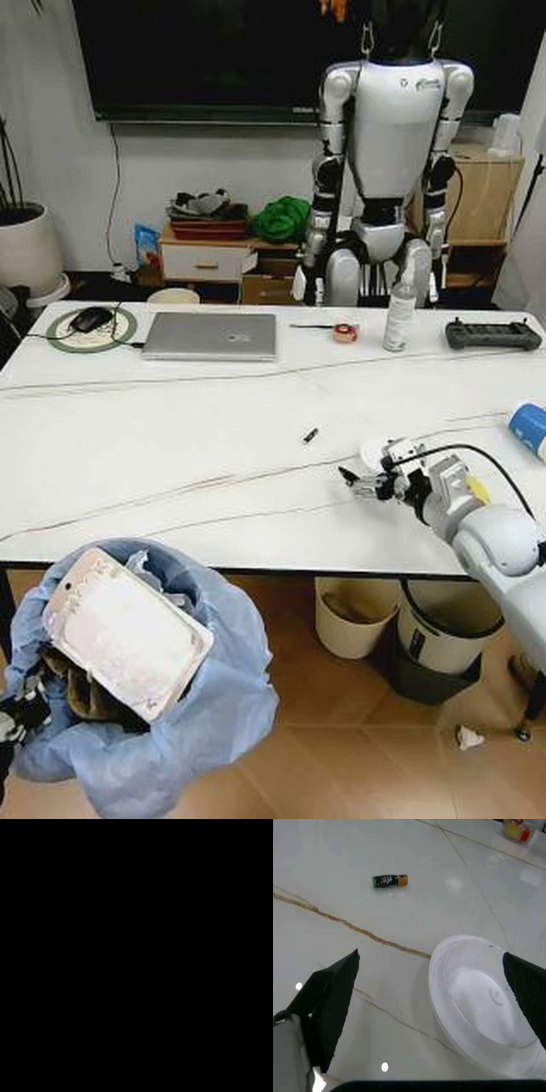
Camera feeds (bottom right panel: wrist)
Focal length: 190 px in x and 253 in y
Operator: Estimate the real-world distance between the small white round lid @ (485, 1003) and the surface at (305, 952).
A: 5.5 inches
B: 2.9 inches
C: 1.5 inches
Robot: A
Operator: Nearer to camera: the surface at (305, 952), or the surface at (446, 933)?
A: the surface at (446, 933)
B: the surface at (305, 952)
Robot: B
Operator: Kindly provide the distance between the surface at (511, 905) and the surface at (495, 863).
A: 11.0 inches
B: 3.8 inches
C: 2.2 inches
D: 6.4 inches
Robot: B
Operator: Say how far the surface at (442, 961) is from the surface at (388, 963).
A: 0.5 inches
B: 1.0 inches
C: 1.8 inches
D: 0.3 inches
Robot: C
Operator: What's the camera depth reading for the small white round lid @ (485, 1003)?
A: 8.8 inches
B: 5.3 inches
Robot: B
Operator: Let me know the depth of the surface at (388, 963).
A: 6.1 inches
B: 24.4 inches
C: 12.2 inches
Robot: A
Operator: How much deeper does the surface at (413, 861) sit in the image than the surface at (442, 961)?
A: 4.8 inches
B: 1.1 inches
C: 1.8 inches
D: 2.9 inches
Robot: A
